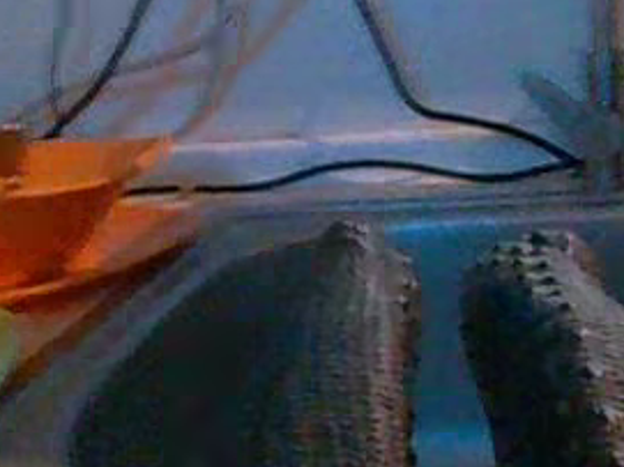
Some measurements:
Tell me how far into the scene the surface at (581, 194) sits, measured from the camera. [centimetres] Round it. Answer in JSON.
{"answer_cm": 57}
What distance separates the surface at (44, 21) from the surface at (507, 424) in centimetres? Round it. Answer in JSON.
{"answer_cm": 65}
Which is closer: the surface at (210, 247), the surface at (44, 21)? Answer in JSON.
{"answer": "surface at (210, 247)"}
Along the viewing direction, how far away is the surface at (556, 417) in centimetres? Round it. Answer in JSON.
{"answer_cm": 7}
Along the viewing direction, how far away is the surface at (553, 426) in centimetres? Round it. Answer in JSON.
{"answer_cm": 7}
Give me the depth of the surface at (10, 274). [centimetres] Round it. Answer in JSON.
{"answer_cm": 49}
